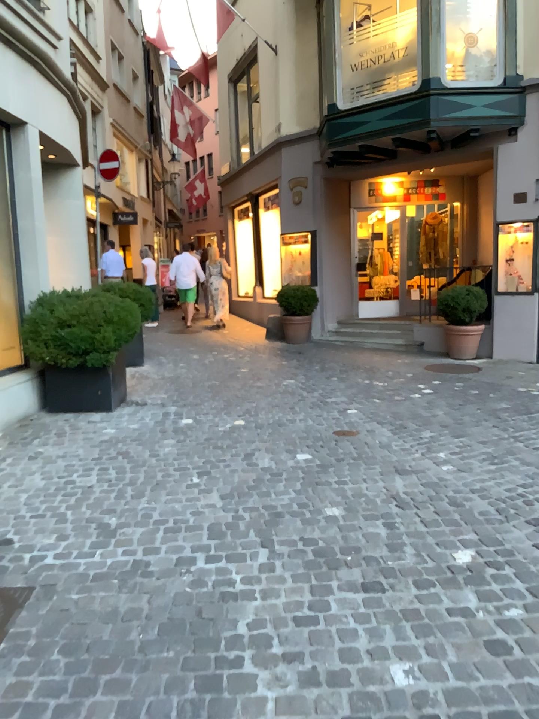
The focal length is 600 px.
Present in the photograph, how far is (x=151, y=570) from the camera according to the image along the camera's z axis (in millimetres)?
2635

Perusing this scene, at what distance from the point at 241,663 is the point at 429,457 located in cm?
242

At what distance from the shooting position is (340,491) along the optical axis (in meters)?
3.52

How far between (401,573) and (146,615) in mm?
1076

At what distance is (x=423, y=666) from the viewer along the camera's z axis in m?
1.99

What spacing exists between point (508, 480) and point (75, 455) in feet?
9.36

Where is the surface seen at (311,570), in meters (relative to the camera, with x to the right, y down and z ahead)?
(0.19, 0.95, 2.61)

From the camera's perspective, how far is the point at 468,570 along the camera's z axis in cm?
260

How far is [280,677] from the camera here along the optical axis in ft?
6.36

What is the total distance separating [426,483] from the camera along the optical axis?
3.65 m

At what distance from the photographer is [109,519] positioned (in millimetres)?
3160

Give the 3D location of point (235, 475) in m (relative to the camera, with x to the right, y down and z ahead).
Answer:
(-0.21, 0.78, 3.83)

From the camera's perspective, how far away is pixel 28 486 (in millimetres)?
3668

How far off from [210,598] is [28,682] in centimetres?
73

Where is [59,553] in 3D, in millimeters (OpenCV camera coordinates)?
(-977, 941, 2811)

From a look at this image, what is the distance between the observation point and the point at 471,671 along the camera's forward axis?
196 centimetres
